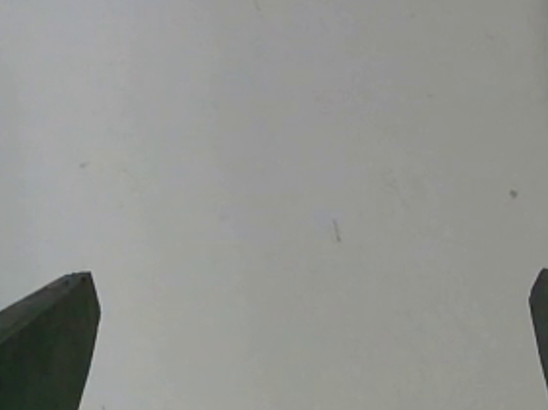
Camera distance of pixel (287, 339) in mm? 334 millimetres.
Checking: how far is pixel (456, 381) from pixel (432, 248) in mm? Around 64 millimetres.
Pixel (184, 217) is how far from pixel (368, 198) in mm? Best guess: 90 millimetres.
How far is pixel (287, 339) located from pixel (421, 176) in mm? Around 106 millimetres, point to point.
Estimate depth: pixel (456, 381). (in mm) About 357 millimetres.
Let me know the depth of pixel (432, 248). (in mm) Pixel (432, 248) sits about 366 millimetres away.
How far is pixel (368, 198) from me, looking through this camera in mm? That's 360 millimetres.
